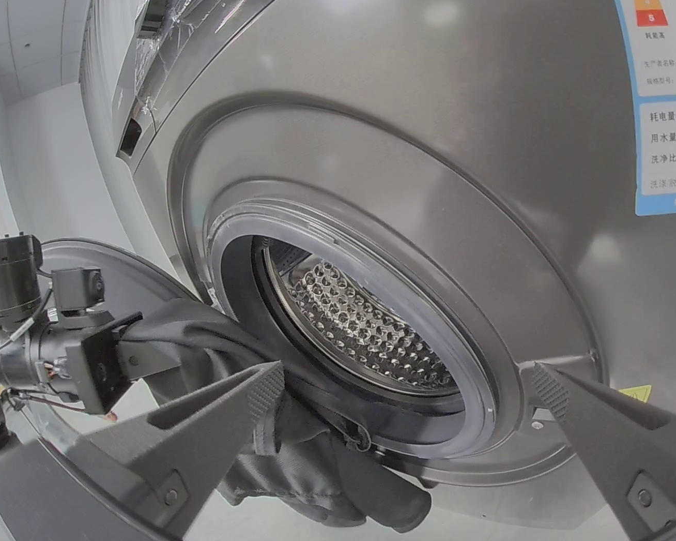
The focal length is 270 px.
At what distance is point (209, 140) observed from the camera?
179 millimetres

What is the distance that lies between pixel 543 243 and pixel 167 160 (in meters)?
0.299

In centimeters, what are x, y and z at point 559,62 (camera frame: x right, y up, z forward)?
(6.0, 5.8, 4.4)

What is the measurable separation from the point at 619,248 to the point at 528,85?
0.065 metres

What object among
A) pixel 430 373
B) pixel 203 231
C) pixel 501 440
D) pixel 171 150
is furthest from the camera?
pixel 430 373

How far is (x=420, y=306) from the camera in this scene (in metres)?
0.139

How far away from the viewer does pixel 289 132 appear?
0.128 metres

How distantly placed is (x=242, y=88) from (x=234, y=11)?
4.1 cm

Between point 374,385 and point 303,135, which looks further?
point 374,385

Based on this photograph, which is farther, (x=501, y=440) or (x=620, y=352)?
(x=501, y=440)

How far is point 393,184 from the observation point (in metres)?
0.110

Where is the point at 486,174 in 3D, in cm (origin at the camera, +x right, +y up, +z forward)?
(5.1, 3.3, 7.9)

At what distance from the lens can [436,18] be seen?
5.7 centimetres

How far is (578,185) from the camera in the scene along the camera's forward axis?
0.061 metres

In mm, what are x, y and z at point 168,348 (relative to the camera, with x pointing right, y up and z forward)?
(-127, -59, 188)

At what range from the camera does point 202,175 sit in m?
0.215

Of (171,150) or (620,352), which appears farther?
(171,150)

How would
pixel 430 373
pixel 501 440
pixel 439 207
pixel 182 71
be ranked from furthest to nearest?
pixel 430 373 > pixel 501 440 > pixel 182 71 > pixel 439 207

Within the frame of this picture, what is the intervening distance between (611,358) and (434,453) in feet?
0.745

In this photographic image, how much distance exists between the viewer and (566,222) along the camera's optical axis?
6.9 centimetres

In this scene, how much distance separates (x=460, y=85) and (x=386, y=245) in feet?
0.277

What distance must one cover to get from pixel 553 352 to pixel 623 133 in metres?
0.108

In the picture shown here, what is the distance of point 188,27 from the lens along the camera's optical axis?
11.7cm
